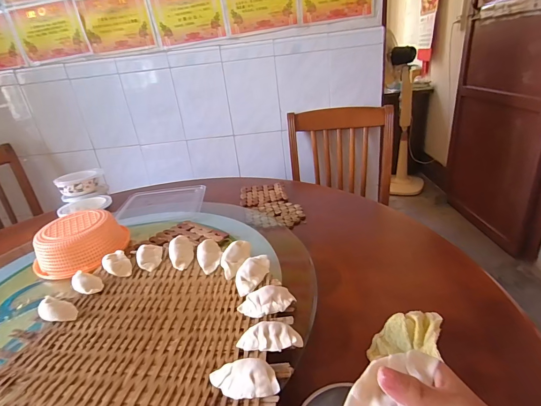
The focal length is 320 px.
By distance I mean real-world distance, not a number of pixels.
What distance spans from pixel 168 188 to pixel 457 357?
78.7 cm

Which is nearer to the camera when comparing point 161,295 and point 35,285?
point 161,295

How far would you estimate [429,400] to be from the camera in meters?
0.196

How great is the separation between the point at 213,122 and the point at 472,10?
1.858 metres

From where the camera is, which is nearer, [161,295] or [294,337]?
[294,337]

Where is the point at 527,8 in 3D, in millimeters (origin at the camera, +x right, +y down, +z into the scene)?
(1220, -924, 1510)

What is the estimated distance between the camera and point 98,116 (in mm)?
1318

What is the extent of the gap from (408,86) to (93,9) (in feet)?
7.100

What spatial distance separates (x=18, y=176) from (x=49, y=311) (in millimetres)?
1172

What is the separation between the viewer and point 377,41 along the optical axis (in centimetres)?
117.4

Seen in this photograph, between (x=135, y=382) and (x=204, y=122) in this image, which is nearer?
(x=135, y=382)

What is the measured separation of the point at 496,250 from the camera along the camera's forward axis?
1.880 meters

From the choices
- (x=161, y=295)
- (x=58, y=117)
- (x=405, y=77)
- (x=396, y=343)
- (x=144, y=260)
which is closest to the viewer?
(x=396, y=343)

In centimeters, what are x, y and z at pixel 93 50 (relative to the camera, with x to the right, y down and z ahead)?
(-67.7, -58.5, 121.9)

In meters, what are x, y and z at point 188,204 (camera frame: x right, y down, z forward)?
(-0.209, 0.003, 0.811)

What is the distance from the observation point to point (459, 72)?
219.5 cm

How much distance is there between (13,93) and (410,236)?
5.094 ft

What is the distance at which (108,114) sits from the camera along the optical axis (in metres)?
1.317

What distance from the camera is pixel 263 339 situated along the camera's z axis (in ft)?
1.242

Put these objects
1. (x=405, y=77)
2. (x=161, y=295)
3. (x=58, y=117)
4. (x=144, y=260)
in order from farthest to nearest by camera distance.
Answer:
(x=405, y=77)
(x=58, y=117)
(x=144, y=260)
(x=161, y=295)

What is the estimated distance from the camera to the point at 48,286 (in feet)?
1.875

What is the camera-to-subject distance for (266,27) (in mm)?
1172

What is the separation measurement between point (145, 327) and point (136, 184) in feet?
3.678
